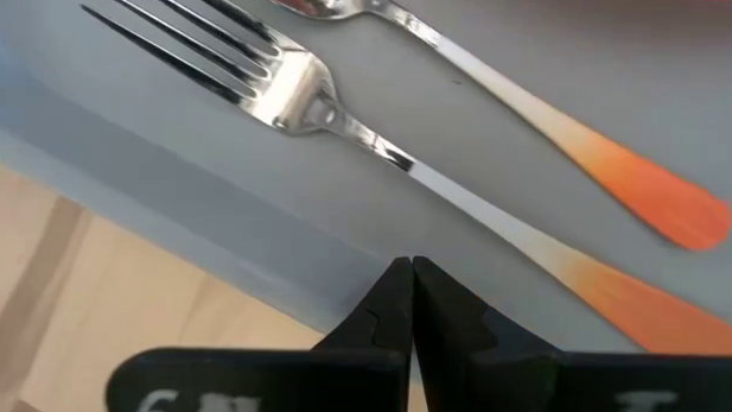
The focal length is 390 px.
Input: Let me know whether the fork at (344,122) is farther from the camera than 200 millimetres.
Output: No.
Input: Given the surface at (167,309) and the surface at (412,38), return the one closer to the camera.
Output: The surface at (412,38).
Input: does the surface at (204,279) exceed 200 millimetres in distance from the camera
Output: No.
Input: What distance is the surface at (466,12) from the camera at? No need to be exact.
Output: 116 millimetres.
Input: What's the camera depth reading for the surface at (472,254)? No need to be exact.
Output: 124 millimetres.
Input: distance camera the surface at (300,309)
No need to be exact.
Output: 123 millimetres.
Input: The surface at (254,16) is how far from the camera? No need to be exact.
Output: 121 millimetres.
